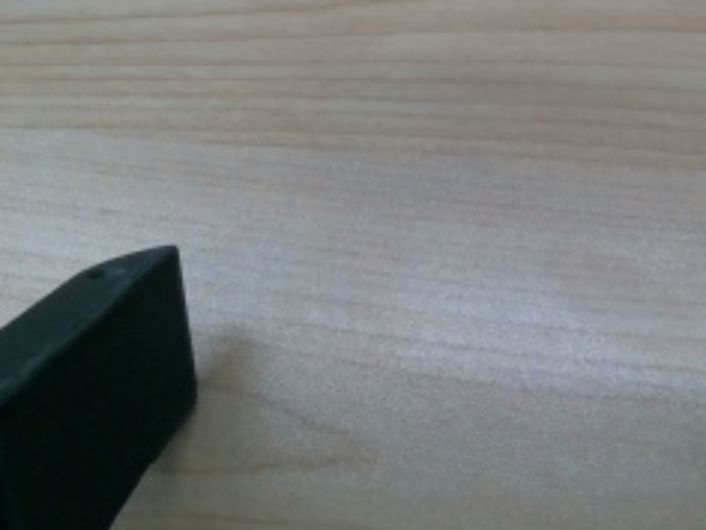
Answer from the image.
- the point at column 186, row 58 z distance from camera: 13.0 centimetres
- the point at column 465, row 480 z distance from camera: 9.3 centimetres
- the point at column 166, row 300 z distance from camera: 8.2 centimetres
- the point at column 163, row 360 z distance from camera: 8.1 centimetres
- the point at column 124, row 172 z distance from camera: 12.1 centimetres
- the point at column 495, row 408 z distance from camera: 9.6 centimetres
